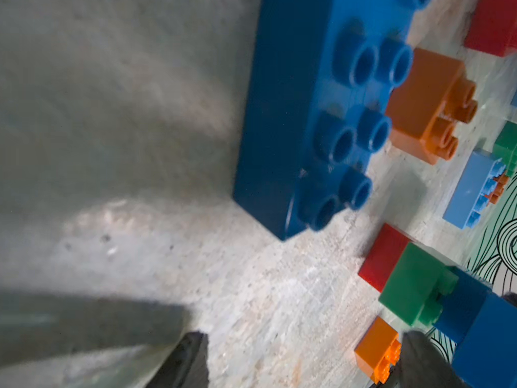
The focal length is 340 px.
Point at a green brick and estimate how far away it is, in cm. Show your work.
Position in the image: (423, 280)
Edges: (402, 319), (437, 253)
Size in the image = sqrt((437 - 402)^2 + (319 - 253)^2) = 75 px
True size ≈ 3.4 cm
Distance from the camera = focal length * true size / size in the image = 340 * 3.4 / 75 = 15.4 cm
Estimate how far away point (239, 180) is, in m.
0.09
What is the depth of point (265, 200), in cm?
8.0
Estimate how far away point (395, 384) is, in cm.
46.9
